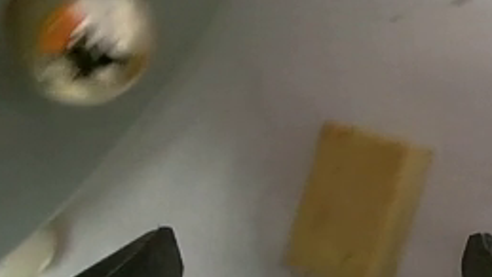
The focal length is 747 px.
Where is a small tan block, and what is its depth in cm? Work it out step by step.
Location: (356, 207)
Endpoints: (302, 193), (412, 227)
Size in pixels = √((412 − 302)² + (227 − 193)²) = 115 px
Real size ≈ 2.5 cm
Distance = focal length × real size / size in pixels = 747 × 2.5 / 115 = 16.2 cm
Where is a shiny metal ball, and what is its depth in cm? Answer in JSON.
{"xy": [80, 31], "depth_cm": 11.8}
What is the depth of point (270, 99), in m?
0.173
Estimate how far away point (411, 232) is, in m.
0.157
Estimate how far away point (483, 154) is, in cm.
15.1
